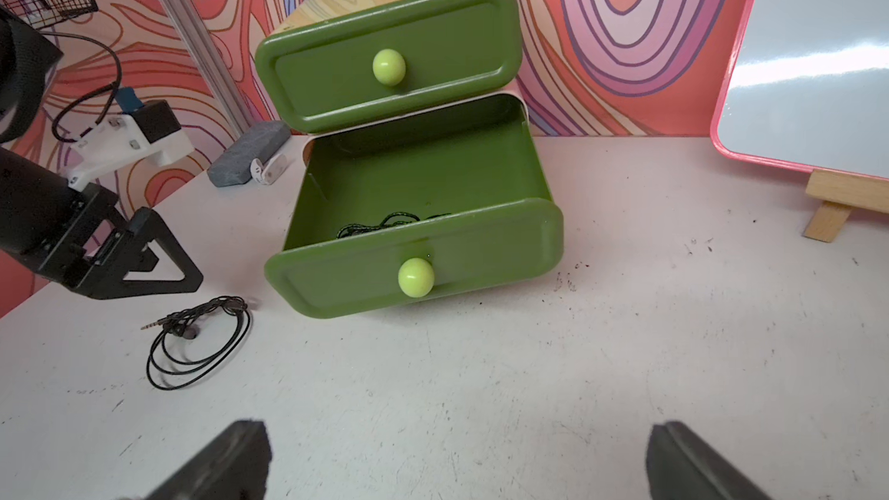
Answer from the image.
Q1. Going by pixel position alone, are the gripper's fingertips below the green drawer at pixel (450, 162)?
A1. Yes.

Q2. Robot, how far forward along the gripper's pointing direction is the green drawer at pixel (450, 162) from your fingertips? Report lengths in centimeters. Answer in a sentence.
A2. The forward offset of the green drawer at pixel (450, 162) from the gripper's fingertips along the tool axis is 31 centimeters.

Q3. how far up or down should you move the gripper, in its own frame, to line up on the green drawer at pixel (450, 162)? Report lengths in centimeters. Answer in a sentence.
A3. The TCP, moving up or down in gripper coordinates to center on the green drawer at pixel (450, 162), needs to go 4 centimeters down.

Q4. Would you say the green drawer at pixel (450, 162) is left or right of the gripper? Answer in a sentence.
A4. To line up with the green drawer at pixel (450, 162), the gripper must shift left.

